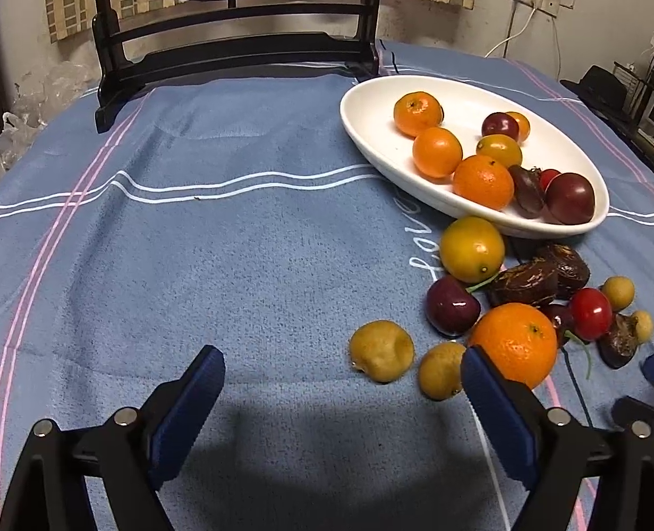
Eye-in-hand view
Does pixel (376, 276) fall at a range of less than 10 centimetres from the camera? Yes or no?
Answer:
No.
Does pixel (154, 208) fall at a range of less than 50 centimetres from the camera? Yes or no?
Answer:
Yes.
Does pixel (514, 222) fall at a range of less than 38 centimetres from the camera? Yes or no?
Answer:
Yes.
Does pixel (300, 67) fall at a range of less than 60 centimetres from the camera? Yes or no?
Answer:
Yes.
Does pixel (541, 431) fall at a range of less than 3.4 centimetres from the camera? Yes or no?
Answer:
No.
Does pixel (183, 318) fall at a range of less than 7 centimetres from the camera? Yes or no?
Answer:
No.
